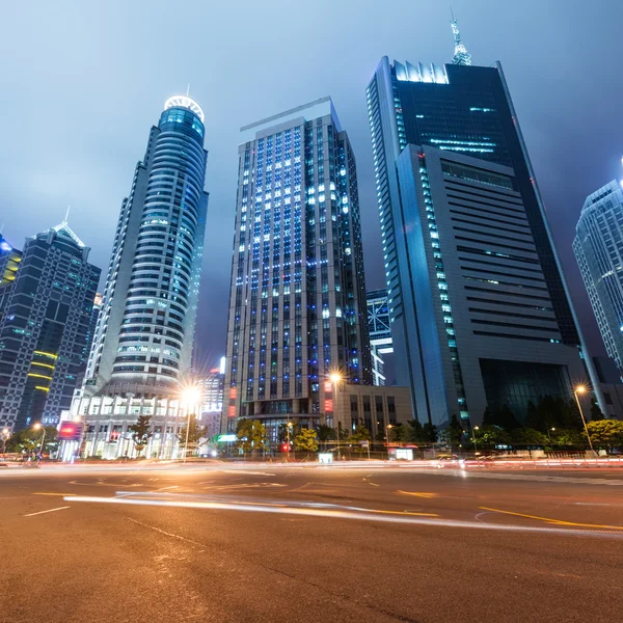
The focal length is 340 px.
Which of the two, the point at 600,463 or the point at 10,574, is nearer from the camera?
the point at 10,574

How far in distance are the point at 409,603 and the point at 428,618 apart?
0.39m

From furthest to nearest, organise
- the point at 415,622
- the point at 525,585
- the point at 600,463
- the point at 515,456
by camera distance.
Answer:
the point at 515,456 > the point at 600,463 > the point at 525,585 > the point at 415,622

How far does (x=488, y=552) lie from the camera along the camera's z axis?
20.9 feet

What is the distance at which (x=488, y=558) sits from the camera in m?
6.10

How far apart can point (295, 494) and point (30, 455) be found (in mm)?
94206

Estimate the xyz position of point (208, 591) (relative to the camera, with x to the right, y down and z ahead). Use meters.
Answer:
(-1.46, 3.96, 4.77)

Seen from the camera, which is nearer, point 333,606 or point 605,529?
point 333,606

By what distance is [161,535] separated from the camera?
802 centimetres

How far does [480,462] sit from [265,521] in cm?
4181

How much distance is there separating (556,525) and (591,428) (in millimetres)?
73644

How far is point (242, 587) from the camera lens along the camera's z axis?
193 inches

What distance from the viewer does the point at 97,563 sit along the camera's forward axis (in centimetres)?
619

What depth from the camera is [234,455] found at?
7344cm

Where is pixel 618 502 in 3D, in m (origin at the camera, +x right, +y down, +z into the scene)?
(11.01, 6.84, 12.11)

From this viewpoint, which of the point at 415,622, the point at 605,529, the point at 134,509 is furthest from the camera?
the point at 134,509

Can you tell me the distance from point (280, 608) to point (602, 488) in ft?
63.0

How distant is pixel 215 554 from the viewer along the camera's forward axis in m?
6.51

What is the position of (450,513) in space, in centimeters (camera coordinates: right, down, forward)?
(422, 615, 1027)

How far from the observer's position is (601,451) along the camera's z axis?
193 feet

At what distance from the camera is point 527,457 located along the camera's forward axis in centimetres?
5806

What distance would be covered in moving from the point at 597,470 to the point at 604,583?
31.9 meters

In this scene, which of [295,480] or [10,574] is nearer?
[10,574]
